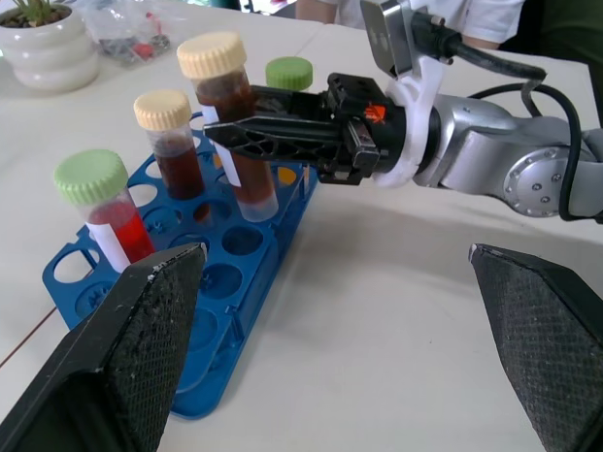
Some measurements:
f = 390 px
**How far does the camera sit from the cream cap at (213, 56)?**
The estimated depth of the cream cap at (213, 56) from the camera is 7 inches.

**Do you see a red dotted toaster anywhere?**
Nope

